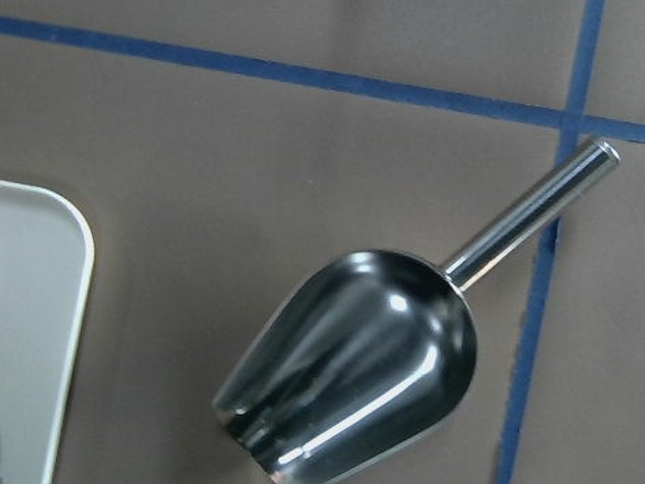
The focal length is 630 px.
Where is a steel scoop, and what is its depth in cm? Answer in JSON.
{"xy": [361, 363], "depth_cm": 32.4}
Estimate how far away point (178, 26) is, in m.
0.348
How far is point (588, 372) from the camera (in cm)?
34.4
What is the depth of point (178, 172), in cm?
34.9
